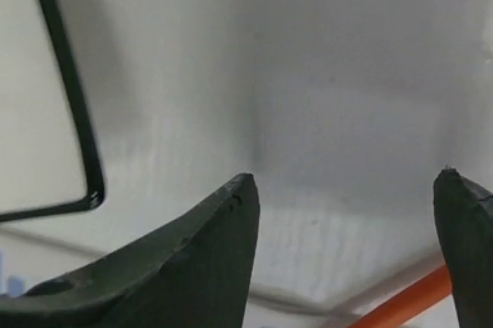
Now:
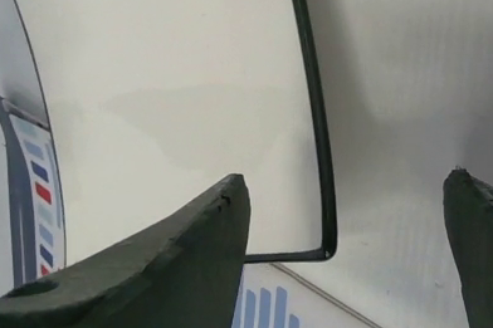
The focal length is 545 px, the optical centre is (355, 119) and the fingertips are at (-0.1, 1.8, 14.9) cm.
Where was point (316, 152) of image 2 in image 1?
[61, 84]
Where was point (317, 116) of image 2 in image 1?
[61, 32]
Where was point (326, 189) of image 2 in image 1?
[81, 127]
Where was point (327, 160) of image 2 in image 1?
[76, 91]
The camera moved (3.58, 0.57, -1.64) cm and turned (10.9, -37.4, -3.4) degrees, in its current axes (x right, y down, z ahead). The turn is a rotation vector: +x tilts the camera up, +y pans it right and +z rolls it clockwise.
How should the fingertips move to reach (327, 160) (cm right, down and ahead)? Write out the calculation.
Match in image 1: (76, 91)
Lens distortion: small
With the camera's turn undone = (76, 91) rotated by (-10.9, 37.4, 3.4) degrees = (453, 192)
Disparity in x = 453 - 327 = 126 px
Pixels from centre = 453 - 355 = 98 px
Depth = (focal length * move right - pixels from centre * move ahead) / disparity = (545 * 3.58 - 98 * (-1.64)) / 126 = (1951.1 - (-160.72)) / 126 = 2111.82 / 126 = 16.8 cm
Right of the camera = (x - centre x) * depth / focal length = (327 - 355) * 16.8 / 545 = -0.9 cm
Down from the camera = (y - centre y) * depth / focal length = (160 - 119) * 16.8 / 545 = 1.3 cm
Offset = (right, down, depth) - fingertips = (-0.9, 1.3, 16.8) - (-0.1, 1.8, 14.9) = (-0.8, -0.5, 1.9) cm
Between the fingers? no
